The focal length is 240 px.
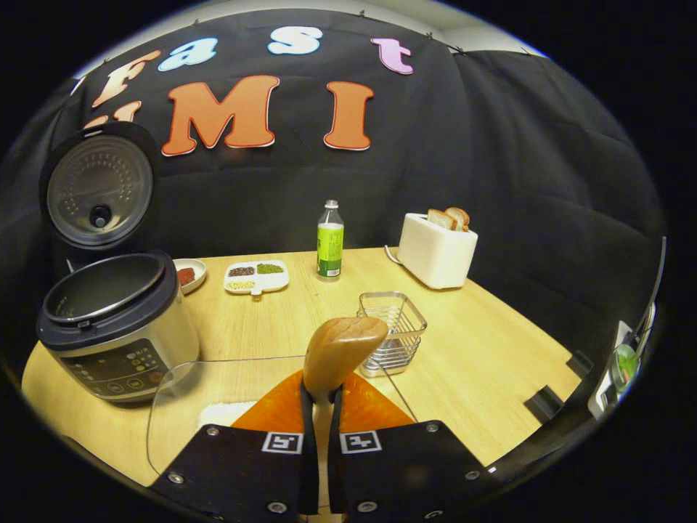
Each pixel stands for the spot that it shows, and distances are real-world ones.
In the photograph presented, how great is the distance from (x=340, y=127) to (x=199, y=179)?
1.589ft

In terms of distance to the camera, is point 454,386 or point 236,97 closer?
point 454,386

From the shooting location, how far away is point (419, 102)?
66.8cm

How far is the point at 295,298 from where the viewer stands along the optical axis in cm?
49.0

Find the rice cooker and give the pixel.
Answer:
[114, 327]

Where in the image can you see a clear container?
[201,407]

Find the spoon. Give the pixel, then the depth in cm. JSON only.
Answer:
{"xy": [345, 352], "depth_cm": 8.6}

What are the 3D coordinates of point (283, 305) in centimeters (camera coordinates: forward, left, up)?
(45.7, 13.2, -10.3)

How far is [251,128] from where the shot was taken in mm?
553

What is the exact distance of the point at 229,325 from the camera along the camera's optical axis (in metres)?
0.372

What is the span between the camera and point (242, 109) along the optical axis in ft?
1.679

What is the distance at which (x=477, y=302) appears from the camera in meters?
0.514

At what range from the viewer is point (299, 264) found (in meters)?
0.666

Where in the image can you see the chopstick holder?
(393, 333)

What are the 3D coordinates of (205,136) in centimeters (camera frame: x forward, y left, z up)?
(51.0, 41.6, 44.3)

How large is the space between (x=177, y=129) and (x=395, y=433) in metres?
0.859

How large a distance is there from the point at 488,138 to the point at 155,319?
1.170m

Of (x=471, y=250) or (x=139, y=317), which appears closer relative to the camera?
(x=139, y=317)

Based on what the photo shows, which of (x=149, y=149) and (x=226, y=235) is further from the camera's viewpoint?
(x=226, y=235)

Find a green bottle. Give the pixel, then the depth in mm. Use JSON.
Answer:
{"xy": [329, 240], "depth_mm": 540}

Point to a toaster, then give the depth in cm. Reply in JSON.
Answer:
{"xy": [436, 250], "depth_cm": 51.6}

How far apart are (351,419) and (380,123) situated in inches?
34.00

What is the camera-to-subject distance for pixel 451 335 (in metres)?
0.393
